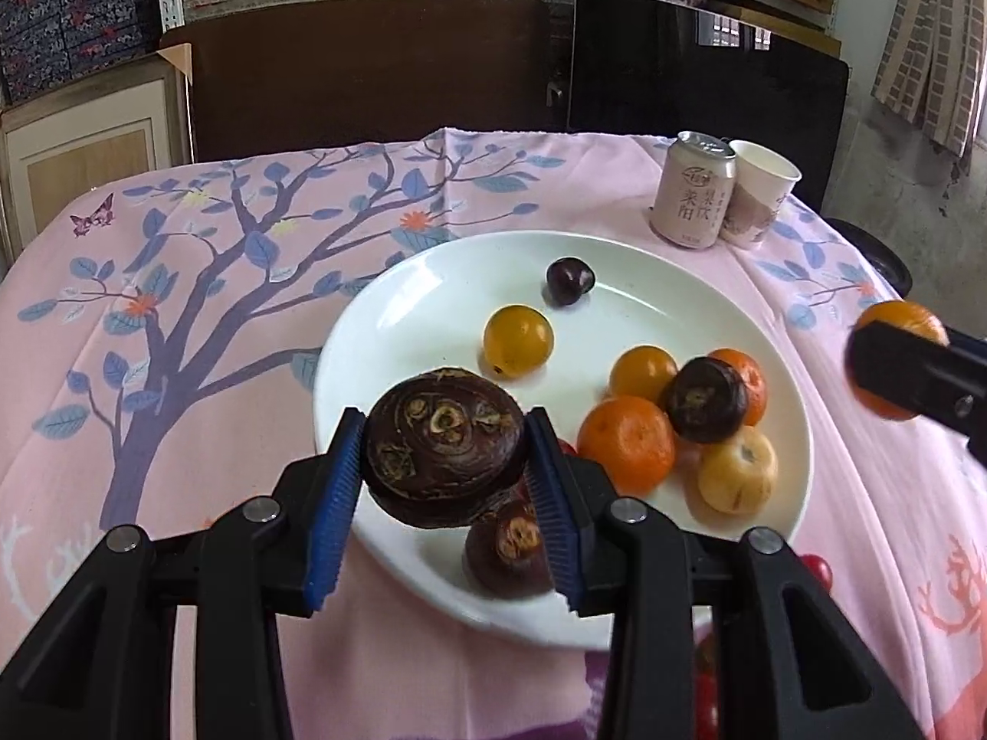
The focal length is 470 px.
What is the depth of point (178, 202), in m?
0.400
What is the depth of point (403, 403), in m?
0.111
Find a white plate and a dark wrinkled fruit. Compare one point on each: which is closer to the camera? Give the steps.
White plate: pixel (421, 317), depth ≈ 27.4 cm
Dark wrinkled fruit: pixel (443, 438), depth ≈ 10.3 cm
Depths: 10.3 < 27.4
Closer to the camera: dark wrinkled fruit
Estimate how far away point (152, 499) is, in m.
0.189
